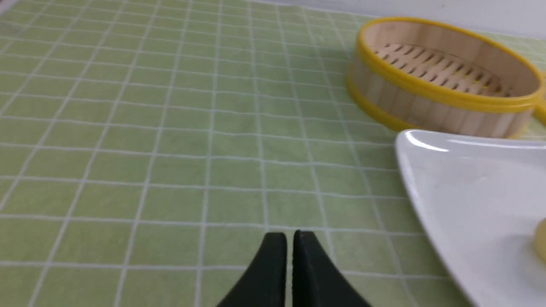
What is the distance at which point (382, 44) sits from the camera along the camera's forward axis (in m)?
0.555

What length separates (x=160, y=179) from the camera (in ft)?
1.048

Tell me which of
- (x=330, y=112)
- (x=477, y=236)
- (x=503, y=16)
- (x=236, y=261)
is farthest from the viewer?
(x=503, y=16)

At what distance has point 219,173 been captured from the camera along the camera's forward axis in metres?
0.336

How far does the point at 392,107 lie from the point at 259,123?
0.482 ft

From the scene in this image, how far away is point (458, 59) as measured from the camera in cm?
53.8

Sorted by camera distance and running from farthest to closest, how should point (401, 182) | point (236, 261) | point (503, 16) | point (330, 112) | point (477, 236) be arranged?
point (503, 16) > point (330, 112) > point (401, 182) > point (477, 236) > point (236, 261)

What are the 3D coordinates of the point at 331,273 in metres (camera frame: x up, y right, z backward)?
(-0.027, 0.013, -0.089)

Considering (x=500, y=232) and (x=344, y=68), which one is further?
(x=344, y=68)

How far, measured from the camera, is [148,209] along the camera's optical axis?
293 millimetres

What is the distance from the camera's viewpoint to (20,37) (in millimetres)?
469

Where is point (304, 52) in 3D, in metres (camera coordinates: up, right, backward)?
(0.155, 0.043, -0.563)

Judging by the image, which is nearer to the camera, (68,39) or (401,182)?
(401,182)

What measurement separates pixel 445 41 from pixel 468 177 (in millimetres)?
255

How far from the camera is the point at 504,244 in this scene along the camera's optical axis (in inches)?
12.23

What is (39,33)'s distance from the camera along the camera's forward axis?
48.4cm

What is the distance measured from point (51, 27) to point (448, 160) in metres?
0.509

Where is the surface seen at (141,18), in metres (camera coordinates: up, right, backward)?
(0.205, -0.196, -0.565)

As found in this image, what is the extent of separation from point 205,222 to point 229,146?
9.8 cm

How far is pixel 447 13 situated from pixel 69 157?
753mm

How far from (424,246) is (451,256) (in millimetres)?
24

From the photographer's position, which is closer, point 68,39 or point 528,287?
point 528,287

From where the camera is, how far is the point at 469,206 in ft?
1.123
